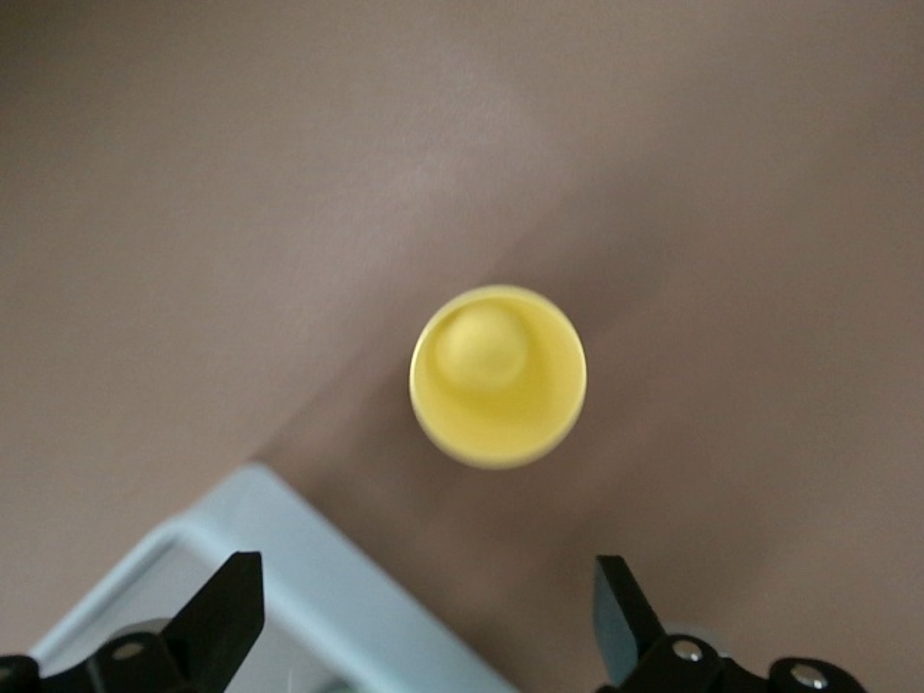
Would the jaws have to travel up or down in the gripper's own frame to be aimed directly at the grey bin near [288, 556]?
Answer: In the gripper's frame, the vertical direction toward the grey bin near [288, 556] is down.
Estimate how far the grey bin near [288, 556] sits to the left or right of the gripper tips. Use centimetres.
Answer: Roughly 7.4 cm left for the grey bin near [288, 556].
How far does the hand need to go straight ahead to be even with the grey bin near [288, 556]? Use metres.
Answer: Something like 0.094 m.
